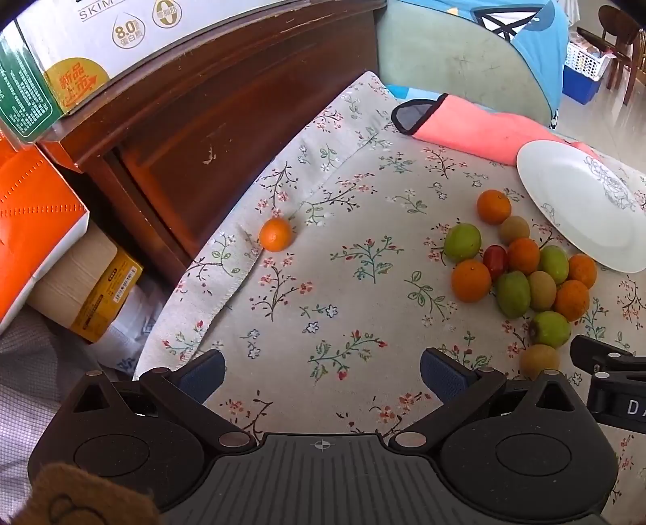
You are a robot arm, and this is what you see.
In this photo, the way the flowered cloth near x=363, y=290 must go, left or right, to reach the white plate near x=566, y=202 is right.
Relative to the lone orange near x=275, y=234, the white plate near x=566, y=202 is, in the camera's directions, 12.0 in to the right, 1.8 in up and 0.3 in back.
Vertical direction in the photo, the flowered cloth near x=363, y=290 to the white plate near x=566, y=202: up.
